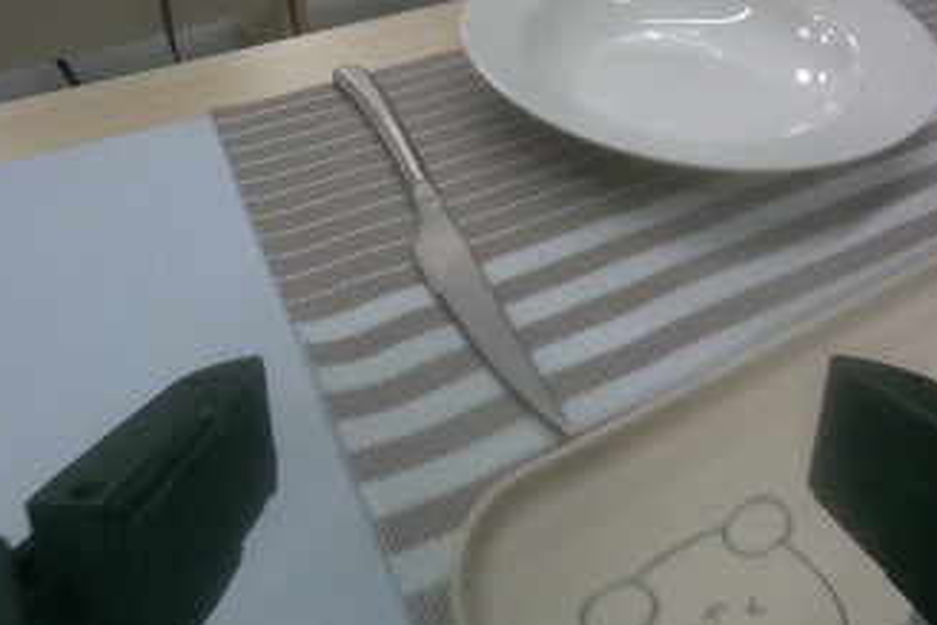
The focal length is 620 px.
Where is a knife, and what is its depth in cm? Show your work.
Position in the image: (454, 259)
Opposite edges: (418, 270), (466, 243)
Size in the image = sqrt((466 - 418)^2 + (270 - 243)^2) = 55 px
True size ≈ 2.1 cm
Depth = focal length * true size / size in the image = 620 * 2.1 / 55 = 23.7 cm
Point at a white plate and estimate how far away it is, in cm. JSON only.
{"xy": [703, 73], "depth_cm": 30.8}
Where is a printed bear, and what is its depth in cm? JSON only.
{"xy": [720, 603], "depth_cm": 15.9}
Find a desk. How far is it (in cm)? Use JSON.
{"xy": [61, 288], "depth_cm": 22.7}
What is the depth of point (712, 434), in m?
0.188
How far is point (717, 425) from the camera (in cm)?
19.0
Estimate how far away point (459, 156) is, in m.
0.276
